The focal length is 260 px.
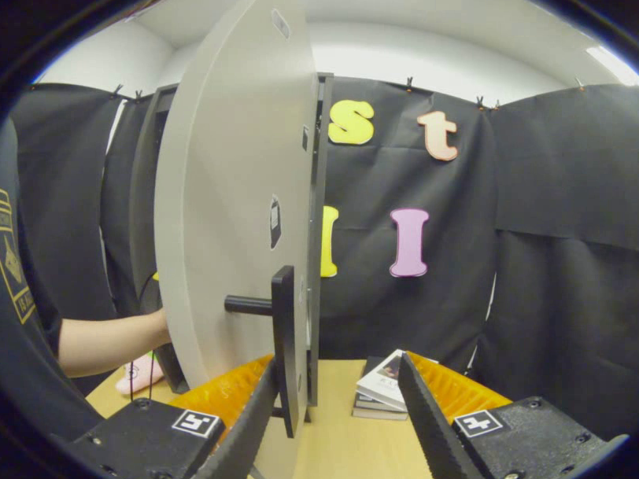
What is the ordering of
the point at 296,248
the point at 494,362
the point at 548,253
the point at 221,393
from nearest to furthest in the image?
the point at 221,393 < the point at 296,248 < the point at 548,253 < the point at 494,362

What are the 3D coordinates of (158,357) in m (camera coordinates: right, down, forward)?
(-0.363, 0.279, 0.415)

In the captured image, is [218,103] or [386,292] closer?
[218,103]

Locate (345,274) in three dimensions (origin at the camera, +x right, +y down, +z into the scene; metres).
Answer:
(0.093, 0.139, 0.888)

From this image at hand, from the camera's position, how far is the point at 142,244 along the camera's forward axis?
0.398 metres

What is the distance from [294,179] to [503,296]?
3.344 ft

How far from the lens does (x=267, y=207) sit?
0.208 meters

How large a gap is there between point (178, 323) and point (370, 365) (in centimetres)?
72.3

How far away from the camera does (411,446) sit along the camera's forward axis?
0.371 meters

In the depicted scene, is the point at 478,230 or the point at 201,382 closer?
the point at 201,382

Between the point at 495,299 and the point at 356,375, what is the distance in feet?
2.304

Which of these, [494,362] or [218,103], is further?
[494,362]

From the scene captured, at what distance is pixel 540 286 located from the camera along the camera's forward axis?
2.145 ft

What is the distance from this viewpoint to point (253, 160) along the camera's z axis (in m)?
0.171

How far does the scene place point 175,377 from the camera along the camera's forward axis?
45.2cm

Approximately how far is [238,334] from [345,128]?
921 millimetres

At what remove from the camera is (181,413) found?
0.061 m

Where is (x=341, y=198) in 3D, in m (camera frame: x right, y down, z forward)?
(0.075, -0.166, 0.888)

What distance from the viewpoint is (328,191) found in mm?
884

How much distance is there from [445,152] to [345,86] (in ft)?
1.679

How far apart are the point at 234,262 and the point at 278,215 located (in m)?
0.100

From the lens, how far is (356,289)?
890 mm

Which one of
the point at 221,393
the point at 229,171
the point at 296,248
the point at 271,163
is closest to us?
the point at 221,393
